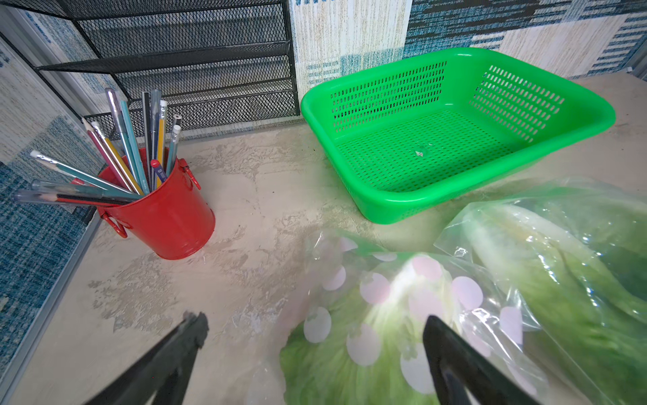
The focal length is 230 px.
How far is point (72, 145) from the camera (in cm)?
40.9
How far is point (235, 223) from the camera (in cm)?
34.1
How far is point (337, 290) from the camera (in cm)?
19.2
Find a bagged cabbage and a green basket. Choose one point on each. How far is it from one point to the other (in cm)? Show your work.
Bagged cabbage: at (347, 355), depth ≈ 16.1 cm
Green basket: at (425, 125), depth ≈ 43.8 cm
Gap in the image plane ≈ 30.4 cm
Depth gap = 43.8 − 16.1 = 27.7 cm
Straight-line distance = √(gap in the image plane² + depth gap²) = √(30.4² + 27.7²) = 41.1 cm
